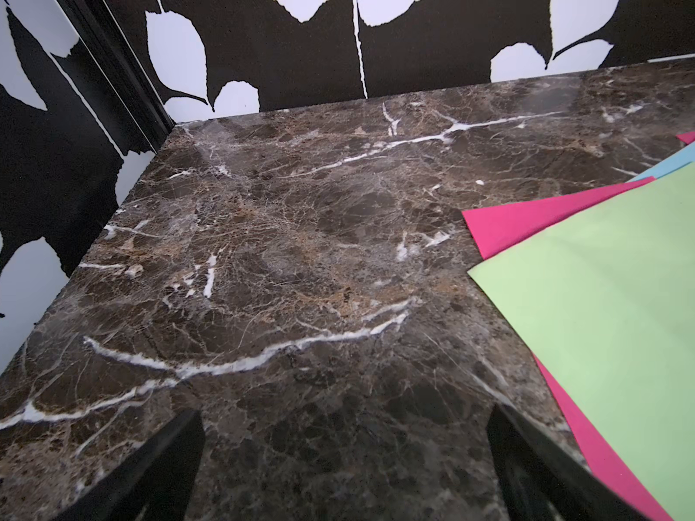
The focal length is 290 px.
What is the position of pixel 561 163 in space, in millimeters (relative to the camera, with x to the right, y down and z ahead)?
(184, -78, 253)

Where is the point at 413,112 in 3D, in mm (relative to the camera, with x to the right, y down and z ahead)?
(75, -160, 333)

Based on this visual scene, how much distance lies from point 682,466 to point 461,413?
0.09 metres

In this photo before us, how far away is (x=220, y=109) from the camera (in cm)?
41.4

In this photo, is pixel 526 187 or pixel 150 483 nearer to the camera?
pixel 150 483

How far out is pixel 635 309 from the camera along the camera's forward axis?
6.72 inches

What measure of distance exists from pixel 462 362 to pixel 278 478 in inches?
4.35

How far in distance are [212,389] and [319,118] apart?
0.30 meters

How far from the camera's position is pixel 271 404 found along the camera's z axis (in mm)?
164

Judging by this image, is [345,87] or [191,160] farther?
[345,87]

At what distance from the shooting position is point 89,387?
0.597 ft

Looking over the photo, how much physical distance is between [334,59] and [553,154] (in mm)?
278

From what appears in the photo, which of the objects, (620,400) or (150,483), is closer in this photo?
(150,483)

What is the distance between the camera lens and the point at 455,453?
14.2 centimetres

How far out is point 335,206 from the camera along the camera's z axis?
254 millimetres

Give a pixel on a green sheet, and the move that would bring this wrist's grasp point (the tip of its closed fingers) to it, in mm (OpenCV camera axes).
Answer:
(631,316), offset (162, -19, 72)

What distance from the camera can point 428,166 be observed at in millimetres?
271

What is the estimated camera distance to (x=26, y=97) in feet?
0.89
